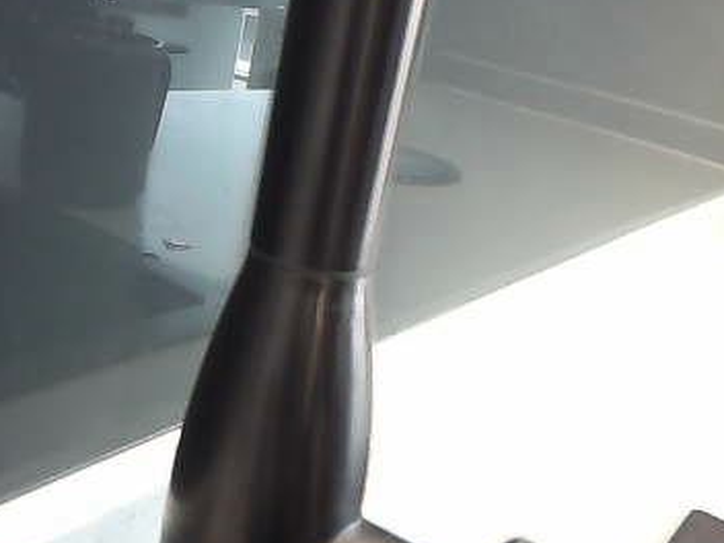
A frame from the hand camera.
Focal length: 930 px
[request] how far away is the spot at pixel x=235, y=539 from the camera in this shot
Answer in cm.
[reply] About 17.9 centimetres.
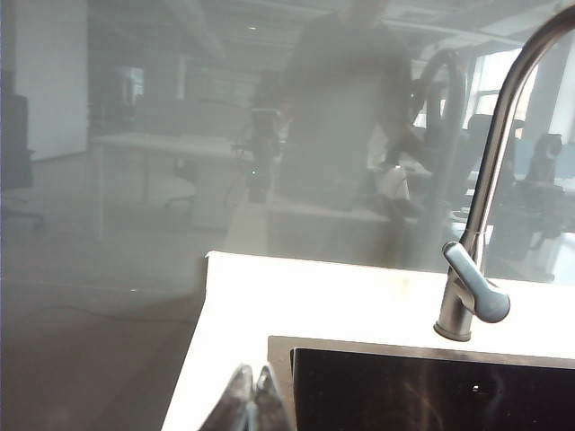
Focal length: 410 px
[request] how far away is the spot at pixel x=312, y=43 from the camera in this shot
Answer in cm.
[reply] About 51.9 centimetres.
